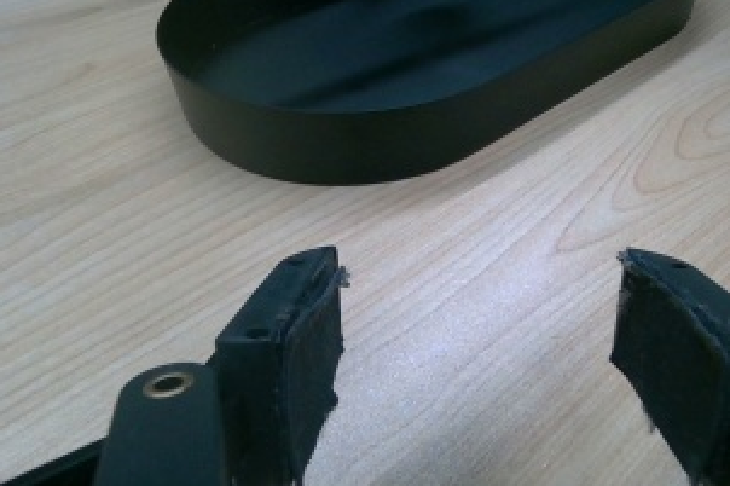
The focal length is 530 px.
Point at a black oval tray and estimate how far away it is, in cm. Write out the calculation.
Location: (356, 71)
Opposite edges: (170, 74), (605, 74)
Span in pixels = 605 − 170 = 435 px
Real span ≈ 18.2 cm
Distance from the camera = focal length × real span ÷ span in pixels = 530 × 18.2 ÷ 435 = 22.2 cm
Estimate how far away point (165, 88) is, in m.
0.234
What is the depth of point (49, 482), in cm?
6.1
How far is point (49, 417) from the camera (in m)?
0.131
